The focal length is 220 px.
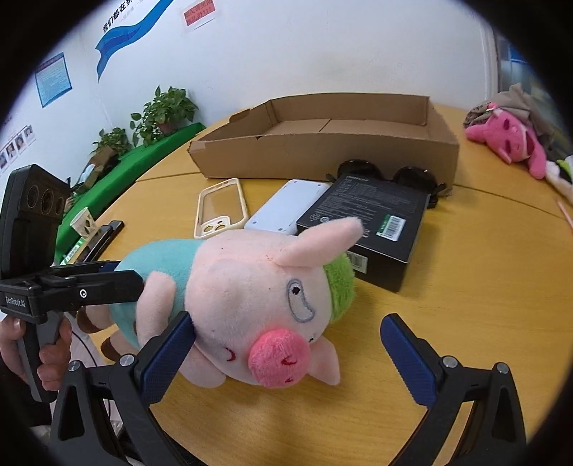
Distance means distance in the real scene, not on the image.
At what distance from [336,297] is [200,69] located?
1448 millimetres

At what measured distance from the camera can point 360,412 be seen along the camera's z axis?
0.332 ft

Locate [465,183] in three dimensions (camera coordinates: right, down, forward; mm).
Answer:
(270, -80, 246)

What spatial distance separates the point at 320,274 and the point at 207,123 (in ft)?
4.851

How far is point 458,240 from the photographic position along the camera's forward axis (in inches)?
7.15

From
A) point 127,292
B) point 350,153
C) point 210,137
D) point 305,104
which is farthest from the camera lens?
point 305,104

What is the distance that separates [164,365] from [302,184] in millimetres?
243

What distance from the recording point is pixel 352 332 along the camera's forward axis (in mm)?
147

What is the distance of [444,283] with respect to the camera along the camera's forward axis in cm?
15.4

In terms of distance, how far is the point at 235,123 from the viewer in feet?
1.536

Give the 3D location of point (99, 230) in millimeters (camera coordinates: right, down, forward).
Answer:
(-428, -15, 370)

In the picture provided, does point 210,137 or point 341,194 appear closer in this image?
point 341,194

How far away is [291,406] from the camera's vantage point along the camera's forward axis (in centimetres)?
11.5

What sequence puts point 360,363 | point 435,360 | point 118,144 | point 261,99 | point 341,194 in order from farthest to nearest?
point 118,144
point 261,99
point 341,194
point 360,363
point 435,360

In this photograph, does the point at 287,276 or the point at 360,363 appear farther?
the point at 360,363

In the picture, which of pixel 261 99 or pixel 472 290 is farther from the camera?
pixel 261 99

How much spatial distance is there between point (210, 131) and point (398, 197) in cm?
86.1

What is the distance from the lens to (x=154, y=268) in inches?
4.62

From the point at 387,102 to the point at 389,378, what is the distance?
55.9 cm

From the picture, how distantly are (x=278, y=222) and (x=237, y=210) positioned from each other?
0.096m

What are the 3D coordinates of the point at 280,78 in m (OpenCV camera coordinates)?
(-0.033, -0.789, 0.915)

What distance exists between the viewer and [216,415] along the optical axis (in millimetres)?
114

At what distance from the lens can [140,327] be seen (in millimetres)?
98
